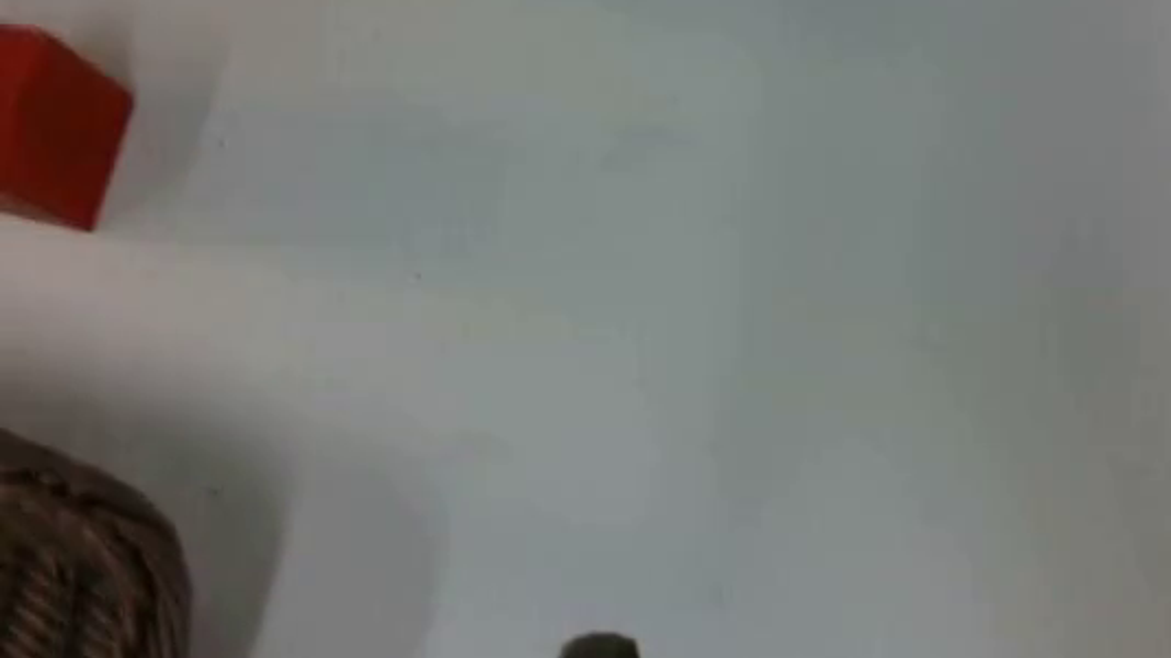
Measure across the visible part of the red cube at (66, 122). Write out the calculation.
Actual size ≈ 5.7 cm
Endpoints: (66, 47), (66, 224)
Apparent size = 224 - 47 = 177 px
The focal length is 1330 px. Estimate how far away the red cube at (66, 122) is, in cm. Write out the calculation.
Distance from the camera = focal length * actual size / apparent size = 1330 * 5.7 / 177 = 42.8 cm
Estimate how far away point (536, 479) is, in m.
0.405
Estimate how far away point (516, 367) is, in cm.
41.4
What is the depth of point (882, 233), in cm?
40.8
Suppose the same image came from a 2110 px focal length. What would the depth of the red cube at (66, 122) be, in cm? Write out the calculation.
Distance from the camera = focal length * actual size / apparent size = 2110 * 5.7 / 177 = 67.9 cm
